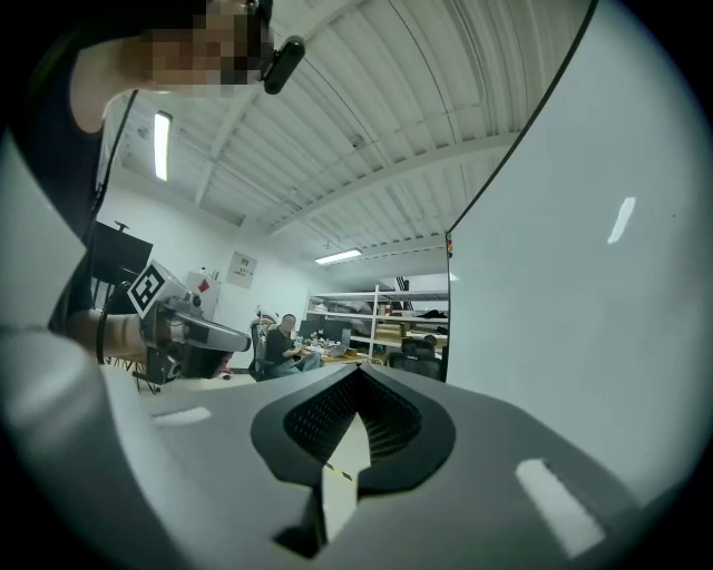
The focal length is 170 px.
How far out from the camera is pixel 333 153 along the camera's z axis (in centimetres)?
149.8

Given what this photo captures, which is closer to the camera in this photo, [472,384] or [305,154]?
[472,384]

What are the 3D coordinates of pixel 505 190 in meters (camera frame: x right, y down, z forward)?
(0.443, -0.280, 0.374)

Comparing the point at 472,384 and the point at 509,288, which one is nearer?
the point at 509,288

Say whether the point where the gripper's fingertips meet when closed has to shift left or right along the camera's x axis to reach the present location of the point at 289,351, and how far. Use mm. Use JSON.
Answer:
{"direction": "left", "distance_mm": 831}

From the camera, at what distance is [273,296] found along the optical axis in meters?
3.05

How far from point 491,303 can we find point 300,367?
187.5cm

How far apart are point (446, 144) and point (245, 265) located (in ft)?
10.85

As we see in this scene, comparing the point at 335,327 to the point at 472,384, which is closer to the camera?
the point at 472,384

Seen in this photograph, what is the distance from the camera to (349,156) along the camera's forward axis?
151.2cm

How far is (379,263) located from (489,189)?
3.24 metres

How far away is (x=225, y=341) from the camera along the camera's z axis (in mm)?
162

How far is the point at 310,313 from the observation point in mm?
3746

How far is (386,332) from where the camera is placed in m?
2.54

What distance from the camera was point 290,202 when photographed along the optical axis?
7.617 feet

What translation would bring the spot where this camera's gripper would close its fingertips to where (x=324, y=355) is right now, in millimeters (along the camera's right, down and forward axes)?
(-441, 904, 1992)

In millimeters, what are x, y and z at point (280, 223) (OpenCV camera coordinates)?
(-1424, -1094, 2799)

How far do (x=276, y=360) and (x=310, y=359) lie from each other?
38.5 centimetres

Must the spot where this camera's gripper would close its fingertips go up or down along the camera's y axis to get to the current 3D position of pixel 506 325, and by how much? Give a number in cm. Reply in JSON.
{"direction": "down", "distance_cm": 6.3}

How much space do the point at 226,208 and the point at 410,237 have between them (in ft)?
11.19

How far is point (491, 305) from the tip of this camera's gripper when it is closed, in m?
0.54

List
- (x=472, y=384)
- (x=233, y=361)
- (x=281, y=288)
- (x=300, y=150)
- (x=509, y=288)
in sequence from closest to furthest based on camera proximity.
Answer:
(x=509, y=288) < (x=472, y=384) < (x=300, y=150) < (x=233, y=361) < (x=281, y=288)

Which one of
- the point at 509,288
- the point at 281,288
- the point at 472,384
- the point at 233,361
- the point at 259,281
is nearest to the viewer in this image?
the point at 509,288

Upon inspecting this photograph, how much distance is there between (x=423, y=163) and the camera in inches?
51.84

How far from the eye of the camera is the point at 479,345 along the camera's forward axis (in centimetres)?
46.9

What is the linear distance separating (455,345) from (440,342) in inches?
63.88

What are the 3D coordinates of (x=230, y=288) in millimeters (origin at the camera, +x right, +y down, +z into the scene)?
(-2130, 92, 2394)
